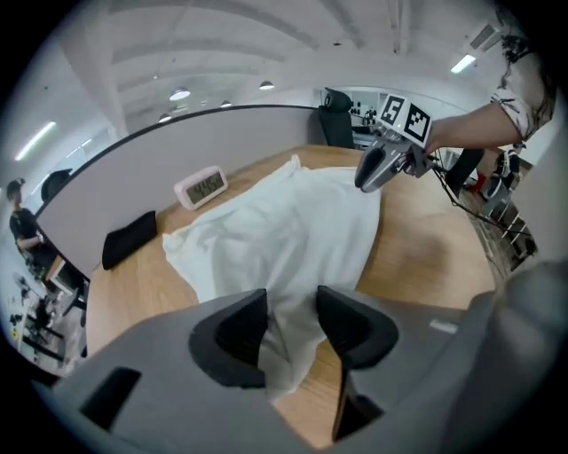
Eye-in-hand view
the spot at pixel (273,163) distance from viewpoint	53.3 cm
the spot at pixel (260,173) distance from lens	45.9 cm
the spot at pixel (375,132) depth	20.8 cm
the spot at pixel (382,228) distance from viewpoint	21.1 cm
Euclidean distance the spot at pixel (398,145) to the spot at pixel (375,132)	5.8 cm
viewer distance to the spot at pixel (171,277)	16.6 cm
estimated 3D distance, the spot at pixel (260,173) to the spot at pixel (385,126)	39.4 cm
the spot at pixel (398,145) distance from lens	17.6 cm
